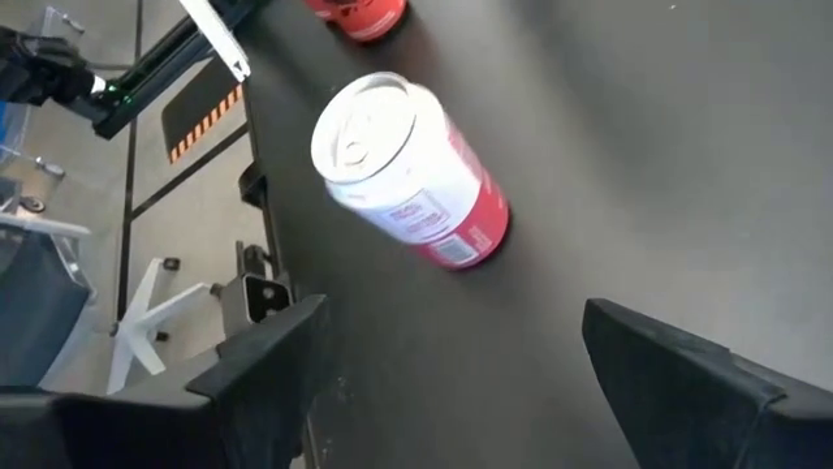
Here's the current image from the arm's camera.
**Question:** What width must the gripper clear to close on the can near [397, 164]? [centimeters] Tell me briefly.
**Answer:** The can near [397, 164] is approximately 6.3 centimeters in width.

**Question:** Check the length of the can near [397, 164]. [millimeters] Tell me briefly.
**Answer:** The longest measurement of the can near [397, 164] is around 126 millimeters.

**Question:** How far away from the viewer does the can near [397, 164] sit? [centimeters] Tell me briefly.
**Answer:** The can near [397, 164] is at a depth of 17.8 centimeters.

